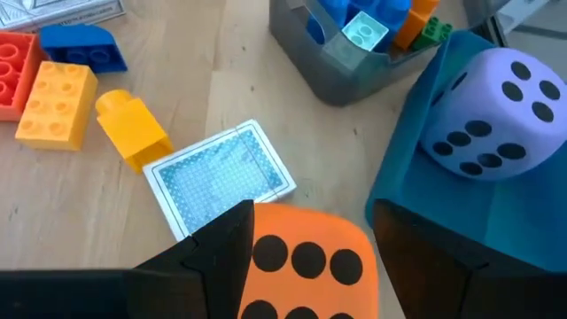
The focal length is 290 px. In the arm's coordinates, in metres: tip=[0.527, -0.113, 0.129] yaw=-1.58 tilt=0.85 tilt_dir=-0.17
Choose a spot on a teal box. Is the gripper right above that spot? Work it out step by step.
Teal box: pixel (416, 177)
Where the gripper would land: (292, 231)
Error right in the picture ~ 0.130 m
Error up in the picture ~ 0.071 m
Picture right, in the arm's axes = (cos(yaw), sin(yaw)) = (cos(-1.58), sin(-1.58)) = (-0.009, -1.000)
Picture up, in the arm's axes = (-sin(yaw), cos(yaw)) = (1.000, -0.009)
Move = error right * picture right + error up * picture up = 0.130 * (-0.009, -1.000) + 0.071 * (1.000, -0.009) = (0.070, -0.131) m
Target = tip + move = (0.527, -0.113) + (0.070, -0.131) = (0.597, -0.244) m
Distance to move = sqrt(0.070**2 + (-0.131)**2) = 0.149 m
Lined up (within 0.02 m)? 0.149 >= 0.02, so no
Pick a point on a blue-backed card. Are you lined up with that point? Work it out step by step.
Blue-backed card: pixel (221, 177)
Where the gripper would land: (292, 231)
Error right in the picture ~ -0.039 m
Error up in the picture ~ 0.050 m
Picture right, in the arm's axes = (cos(yaw), sin(yaw)) = (cos(-1.58), sin(-1.58)) = (-0.009, -1.000)
Picture up, in the arm's axes = (-sin(yaw), cos(yaw)) = (1.000, -0.009)
Move = error right * picture right + error up * picture up = -0.039 * (-0.009, -1.000) + 0.050 * (1.000, -0.009) = (0.050, 0.039) m
Target = tip + move = (0.527, -0.113) + (0.050, 0.039) = (0.577, -0.074) m
Distance to move = sqrt(0.050**2 + 0.039**2) = 0.063 m
Lined up (within 0.02 m)? 0.063 >= 0.02, so no
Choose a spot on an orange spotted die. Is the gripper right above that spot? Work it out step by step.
Orange spotted die: pixel (305, 257)
Where the gripper would land: (292, 231)
Error right in the picture ~ 0.006 m
Error up in the picture ~ -0.012 m
Picture right, in the arm's axes = (cos(yaw), sin(yaw)) = (cos(-1.58), sin(-1.58)) = (-0.009, -1.000)
Picture up, in the arm's axes = (-sin(yaw), cos(yaw)) = (1.000, -0.009)
Move = error right * picture right + error up * picture up = 0.006 * (-0.009, -1.000) + (-0.012) * (1.000, -0.009) = (-0.012, -0.006) m
Target = tip + move = (0.527, -0.113) + (-0.012, -0.006) = (0.515, -0.119) m
Distance to move = sqrt((-0.012)**2 + (-0.006)**2) = 0.013 m
Lined up (within 0.02 m)? 0.013 < 0.02, so yes
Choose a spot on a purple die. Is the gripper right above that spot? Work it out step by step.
Purple die: pixel (496, 115)
Where the gripper would land: (292, 231)
Error right in the picture ~ 0.144 m
Error up in the picture ~ 0.085 m
Picture right, in the arm's axes = (cos(yaw), sin(yaw)) = (cos(-1.58), sin(-1.58)) = (-0.009, -1.000)
Picture up, in the arm's axes = (-sin(yaw), cos(yaw)) = (1.000, -0.009)
Move = error right * picture right + error up * picture up = 0.144 * (-0.009, -1.000) + 0.085 * (1.000, -0.009) = (0.084, -0.145) m
Target = tip + move = (0.527, -0.113) + (0.084, -0.145) = (0.611, -0.258) m
Distance to move = sqrt(0.084**2 + (-0.145)**2) = 0.168 m
Lined up (within 0.02 m)? 0.168 >= 0.02, so no
